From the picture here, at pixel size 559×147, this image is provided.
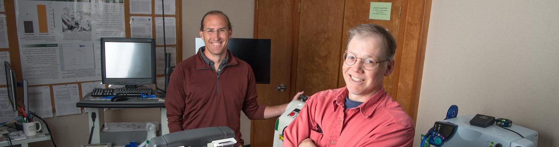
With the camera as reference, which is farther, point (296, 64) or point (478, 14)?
point (296, 64)

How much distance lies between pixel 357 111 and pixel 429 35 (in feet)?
3.57

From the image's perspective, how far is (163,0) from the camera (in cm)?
323

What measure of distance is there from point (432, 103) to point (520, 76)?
0.54 m

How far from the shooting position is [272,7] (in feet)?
10.9

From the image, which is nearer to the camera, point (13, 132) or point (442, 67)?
point (442, 67)

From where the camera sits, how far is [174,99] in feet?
6.74

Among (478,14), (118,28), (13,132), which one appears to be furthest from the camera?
(118,28)

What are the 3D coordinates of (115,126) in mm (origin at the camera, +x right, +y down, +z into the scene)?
(-1329, 433, 2963)

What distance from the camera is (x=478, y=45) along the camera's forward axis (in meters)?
1.83

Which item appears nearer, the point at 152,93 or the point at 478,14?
the point at 478,14

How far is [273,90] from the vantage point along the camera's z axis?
3.45 metres

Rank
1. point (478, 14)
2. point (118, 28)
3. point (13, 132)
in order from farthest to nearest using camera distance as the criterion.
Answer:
point (118, 28), point (13, 132), point (478, 14)

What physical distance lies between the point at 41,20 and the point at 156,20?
33.7 inches

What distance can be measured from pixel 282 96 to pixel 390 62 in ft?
7.09

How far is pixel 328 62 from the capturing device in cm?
287

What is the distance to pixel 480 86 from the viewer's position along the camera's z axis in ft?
6.03

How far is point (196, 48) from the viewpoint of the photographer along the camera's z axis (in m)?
2.79

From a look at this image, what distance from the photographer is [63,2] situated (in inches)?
113

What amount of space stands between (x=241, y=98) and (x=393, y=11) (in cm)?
109

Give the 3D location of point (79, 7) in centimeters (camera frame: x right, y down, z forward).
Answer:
(-162, -53, 295)

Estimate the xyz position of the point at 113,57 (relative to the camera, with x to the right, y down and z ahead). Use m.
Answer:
(-1.30, -0.13, 2.87)

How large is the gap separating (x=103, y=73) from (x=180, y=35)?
0.76 metres
